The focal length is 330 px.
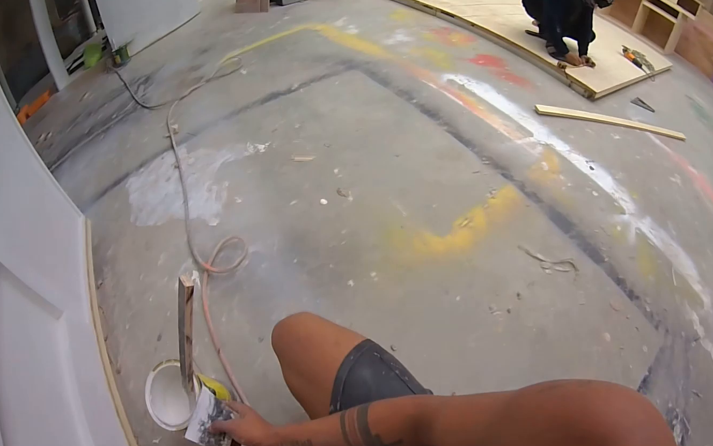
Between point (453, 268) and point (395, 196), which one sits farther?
point (395, 196)

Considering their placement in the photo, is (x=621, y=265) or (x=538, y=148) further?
(x=538, y=148)

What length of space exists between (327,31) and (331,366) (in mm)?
2204

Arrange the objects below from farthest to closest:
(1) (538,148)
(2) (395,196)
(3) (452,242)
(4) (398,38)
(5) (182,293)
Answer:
(4) (398,38), (1) (538,148), (2) (395,196), (3) (452,242), (5) (182,293)

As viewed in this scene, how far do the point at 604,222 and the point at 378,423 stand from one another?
1.127 m

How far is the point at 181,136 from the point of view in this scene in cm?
143.6

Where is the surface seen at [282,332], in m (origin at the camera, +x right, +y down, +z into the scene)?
(-0.145, 0.205, 0.592)

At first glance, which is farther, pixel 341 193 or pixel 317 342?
pixel 341 193

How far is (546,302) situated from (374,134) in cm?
90.4

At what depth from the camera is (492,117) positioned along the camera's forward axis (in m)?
1.376

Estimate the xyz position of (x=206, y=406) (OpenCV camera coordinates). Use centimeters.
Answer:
(-28.1, 31.6, 48.1)

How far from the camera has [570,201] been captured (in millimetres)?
1069

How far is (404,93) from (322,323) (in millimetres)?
1254

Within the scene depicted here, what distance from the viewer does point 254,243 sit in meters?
1.020

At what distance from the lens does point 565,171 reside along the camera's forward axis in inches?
45.86

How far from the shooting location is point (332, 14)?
2274 millimetres

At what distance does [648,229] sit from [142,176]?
225.7cm

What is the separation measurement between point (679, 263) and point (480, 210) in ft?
3.063

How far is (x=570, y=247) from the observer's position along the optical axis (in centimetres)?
94.8

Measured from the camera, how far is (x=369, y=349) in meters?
0.538

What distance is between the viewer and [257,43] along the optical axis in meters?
2.040

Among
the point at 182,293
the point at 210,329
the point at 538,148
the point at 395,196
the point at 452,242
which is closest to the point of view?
the point at 182,293

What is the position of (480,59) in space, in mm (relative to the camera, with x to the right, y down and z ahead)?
(731, -1043, 1774)
